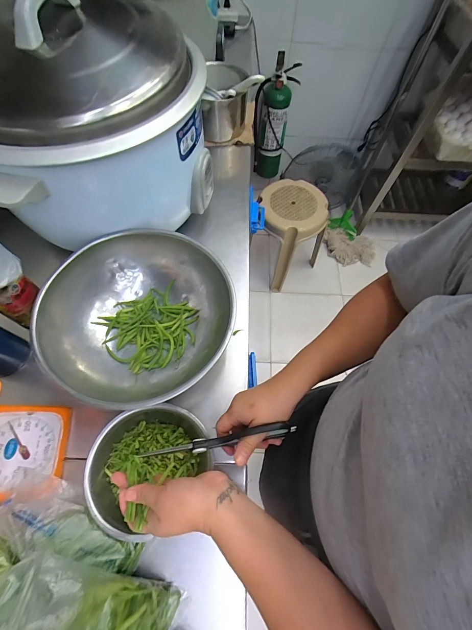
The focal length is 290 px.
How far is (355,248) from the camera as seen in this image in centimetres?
165.3

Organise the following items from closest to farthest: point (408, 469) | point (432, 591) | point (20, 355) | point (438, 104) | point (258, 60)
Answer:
1. point (432, 591)
2. point (408, 469)
3. point (20, 355)
4. point (438, 104)
5. point (258, 60)

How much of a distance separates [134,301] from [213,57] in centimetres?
71.4

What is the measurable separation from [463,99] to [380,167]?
45.0cm

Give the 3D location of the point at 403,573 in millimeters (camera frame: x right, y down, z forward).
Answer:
(102, 157, 174)

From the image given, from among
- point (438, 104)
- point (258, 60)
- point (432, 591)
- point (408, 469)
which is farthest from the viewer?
point (258, 60)

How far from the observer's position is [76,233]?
53.9 centimetres

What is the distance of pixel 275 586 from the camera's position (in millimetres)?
266

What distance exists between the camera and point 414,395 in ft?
0.69

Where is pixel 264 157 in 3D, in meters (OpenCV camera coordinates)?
(0.154, -0.852, 1.551)

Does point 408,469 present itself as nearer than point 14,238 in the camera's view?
Yes

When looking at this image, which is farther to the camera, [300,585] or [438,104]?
[438,104]

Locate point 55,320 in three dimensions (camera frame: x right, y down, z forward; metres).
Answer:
(-0.286, 0.009, 0.453)

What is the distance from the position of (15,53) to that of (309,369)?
0.58m

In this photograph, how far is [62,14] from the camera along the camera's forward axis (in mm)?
431

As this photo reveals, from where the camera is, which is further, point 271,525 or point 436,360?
point 271,525

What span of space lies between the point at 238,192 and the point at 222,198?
0.07 meters

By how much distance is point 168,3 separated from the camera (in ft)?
1.96

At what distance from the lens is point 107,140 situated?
0.38 meters

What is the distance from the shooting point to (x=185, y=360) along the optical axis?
0.53m

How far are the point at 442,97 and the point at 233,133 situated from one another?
793 mm

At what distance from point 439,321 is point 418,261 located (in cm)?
13.2

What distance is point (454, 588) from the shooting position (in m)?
0.15
